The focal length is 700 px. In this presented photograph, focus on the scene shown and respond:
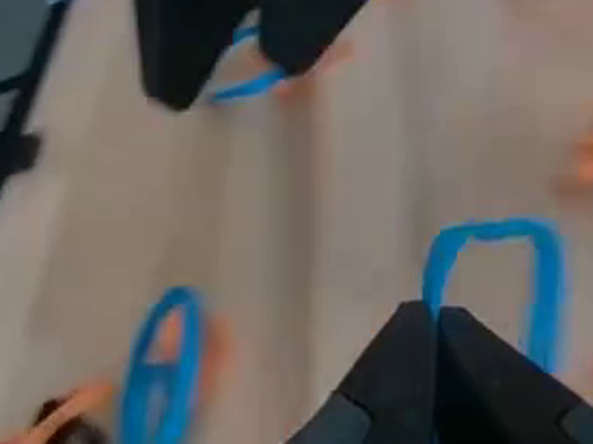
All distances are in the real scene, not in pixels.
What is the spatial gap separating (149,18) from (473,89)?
176 mm

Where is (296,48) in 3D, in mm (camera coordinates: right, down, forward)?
(0, -35, 144)

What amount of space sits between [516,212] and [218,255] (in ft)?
0.414

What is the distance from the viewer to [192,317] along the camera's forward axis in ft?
0.884

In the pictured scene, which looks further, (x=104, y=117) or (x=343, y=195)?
(x=104, y=117)

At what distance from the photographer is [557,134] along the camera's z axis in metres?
0.272

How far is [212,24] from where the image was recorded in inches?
7.21

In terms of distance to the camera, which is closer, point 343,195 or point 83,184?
point 343,195

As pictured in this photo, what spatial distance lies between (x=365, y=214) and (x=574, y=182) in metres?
0.084

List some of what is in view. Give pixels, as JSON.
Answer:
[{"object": "blue rubber band", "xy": [494, 287]}]

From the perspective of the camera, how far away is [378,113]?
318 millimetres

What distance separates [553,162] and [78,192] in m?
0.233

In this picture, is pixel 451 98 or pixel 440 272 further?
pixel 451 98

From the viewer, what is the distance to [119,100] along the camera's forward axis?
0.403m

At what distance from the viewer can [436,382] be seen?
0.080 meters

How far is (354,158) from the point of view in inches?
12.11

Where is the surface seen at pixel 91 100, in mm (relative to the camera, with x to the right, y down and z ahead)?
(-116, -70, 416)

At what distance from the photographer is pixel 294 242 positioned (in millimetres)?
293
